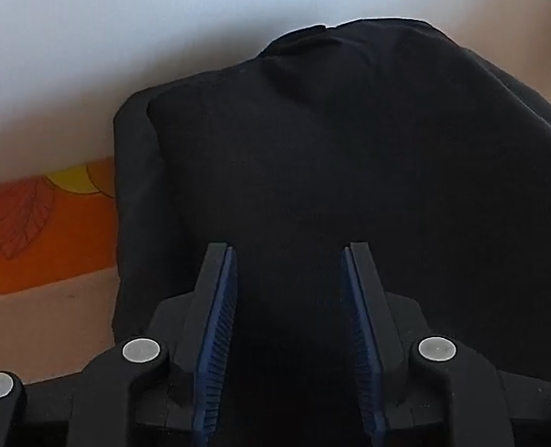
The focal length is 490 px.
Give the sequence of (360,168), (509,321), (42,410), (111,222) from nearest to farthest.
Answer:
1. (42,410)
2. (509,321)
3. (360,168)
4. (111,222)

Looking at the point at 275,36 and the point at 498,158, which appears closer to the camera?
the point at 498,158

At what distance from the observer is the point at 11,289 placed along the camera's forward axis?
21.8 centimetres

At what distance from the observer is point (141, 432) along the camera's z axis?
7.3 centimetres

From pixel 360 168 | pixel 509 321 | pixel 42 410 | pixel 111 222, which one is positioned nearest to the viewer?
pixel 42 410

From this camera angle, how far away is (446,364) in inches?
3.04

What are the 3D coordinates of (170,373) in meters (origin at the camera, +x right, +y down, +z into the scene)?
(-0.018, 0.026, 0.082)

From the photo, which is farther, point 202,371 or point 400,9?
point 400,9

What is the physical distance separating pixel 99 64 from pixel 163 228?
0.297 feet

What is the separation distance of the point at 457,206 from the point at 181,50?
0.508 ft

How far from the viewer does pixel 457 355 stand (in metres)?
0.08

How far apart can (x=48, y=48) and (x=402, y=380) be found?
0.21 metres

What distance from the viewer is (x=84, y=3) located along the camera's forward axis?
0.19m

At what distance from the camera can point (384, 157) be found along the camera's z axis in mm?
209

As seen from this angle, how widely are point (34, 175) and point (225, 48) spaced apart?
130 millimetres

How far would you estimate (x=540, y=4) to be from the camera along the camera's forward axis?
353mm

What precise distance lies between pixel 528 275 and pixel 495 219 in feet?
0.09

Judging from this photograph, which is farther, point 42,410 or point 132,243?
point 132,243

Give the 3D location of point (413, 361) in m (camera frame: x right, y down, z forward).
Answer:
(0.023, 0.024, 0.080)

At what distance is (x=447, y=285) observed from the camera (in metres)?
0.18

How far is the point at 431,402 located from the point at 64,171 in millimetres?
244

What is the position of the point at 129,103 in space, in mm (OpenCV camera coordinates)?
(-77, -61, 245)

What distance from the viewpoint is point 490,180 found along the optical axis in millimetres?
197
